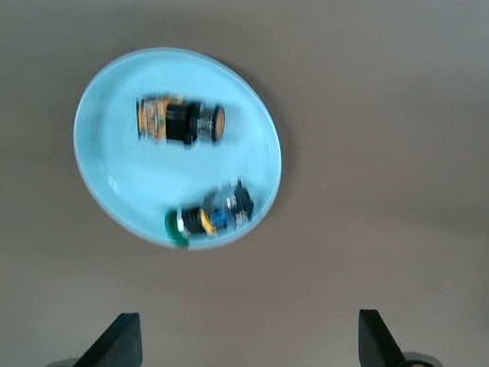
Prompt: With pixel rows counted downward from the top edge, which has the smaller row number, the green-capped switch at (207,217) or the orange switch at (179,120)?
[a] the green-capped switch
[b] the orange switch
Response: b

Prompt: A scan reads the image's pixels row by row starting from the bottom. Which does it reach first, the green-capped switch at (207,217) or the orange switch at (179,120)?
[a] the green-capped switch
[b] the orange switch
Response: a

